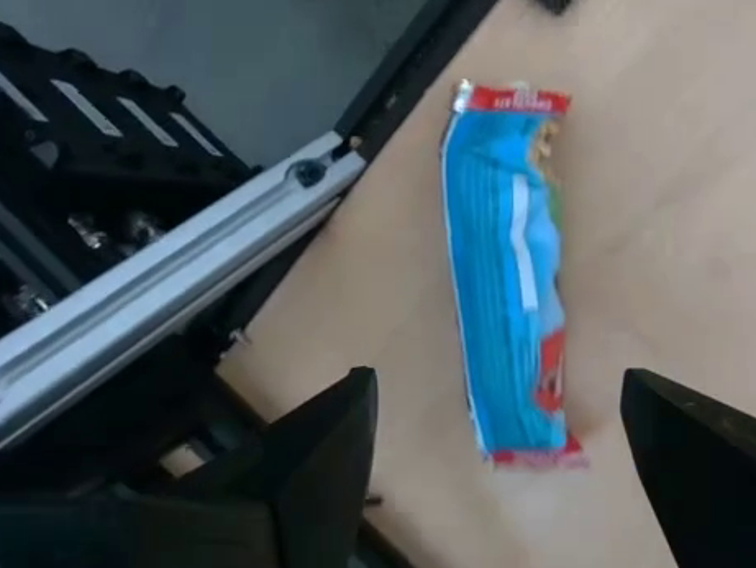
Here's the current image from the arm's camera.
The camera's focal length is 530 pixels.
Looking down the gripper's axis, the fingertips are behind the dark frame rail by 107 mm.
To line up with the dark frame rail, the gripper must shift left.
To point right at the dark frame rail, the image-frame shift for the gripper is up.
